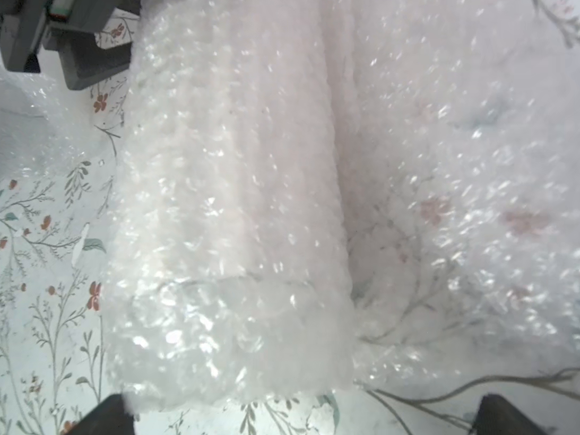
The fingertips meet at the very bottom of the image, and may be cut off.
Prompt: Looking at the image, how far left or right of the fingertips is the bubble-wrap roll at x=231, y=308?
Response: Left 2.3 cm.

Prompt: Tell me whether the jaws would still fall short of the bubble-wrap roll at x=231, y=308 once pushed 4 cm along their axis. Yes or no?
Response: No.

